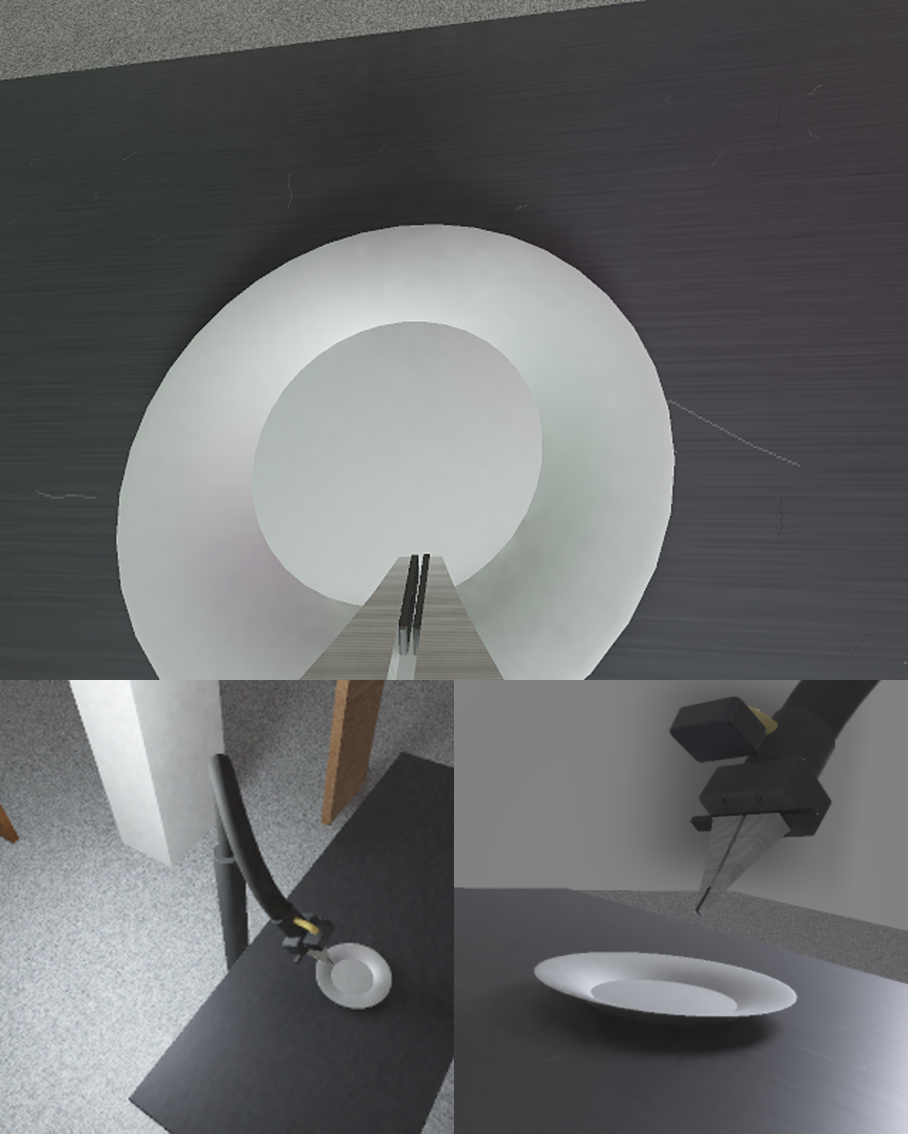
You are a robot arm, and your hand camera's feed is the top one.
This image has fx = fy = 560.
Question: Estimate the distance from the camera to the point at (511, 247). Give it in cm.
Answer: The point at (511, 247) sits 20.4 cm from the camera.

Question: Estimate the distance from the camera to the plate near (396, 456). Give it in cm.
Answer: The plate near (396, 456) sits 18.2 cm from the camera.

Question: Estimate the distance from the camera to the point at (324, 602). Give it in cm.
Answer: The point at (324, 602) sits 16.1 cm from the camera.

